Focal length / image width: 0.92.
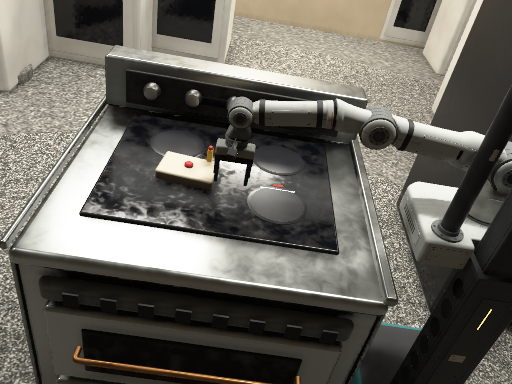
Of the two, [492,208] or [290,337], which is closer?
[290,337]

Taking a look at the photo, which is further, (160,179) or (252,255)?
(160,179)

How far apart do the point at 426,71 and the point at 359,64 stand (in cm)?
83.2

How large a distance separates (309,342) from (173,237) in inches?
18.11

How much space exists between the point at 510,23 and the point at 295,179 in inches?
52.69

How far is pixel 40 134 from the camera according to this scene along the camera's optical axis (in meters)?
3.202

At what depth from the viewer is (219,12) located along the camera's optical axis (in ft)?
14.095

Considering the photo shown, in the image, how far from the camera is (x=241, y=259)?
1.243m

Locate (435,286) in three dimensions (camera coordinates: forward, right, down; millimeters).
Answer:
(2414, 918, 483)

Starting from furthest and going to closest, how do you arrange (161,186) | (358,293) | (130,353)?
1. (161,186)
2. (130,353)
3. (358,293)

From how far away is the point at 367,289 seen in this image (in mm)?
1228

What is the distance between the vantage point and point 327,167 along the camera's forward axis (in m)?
1.650

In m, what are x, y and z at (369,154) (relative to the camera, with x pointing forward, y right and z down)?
(3.700, 0.890, -0.294)

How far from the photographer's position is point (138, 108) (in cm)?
177.4

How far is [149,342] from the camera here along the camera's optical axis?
126.4 cm

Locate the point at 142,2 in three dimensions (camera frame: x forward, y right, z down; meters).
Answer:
(3.903, -0.938, -1.567)

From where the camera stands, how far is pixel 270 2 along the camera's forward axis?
5.892 metres

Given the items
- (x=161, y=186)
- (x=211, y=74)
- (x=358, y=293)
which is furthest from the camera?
(x=211, y=74)

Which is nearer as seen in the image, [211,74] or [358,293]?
[358,293]

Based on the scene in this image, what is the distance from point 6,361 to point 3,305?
0.966ft

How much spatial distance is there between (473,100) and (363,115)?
4.433 feet

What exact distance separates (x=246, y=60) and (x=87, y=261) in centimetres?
401.6

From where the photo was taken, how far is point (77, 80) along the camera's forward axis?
12.842ft
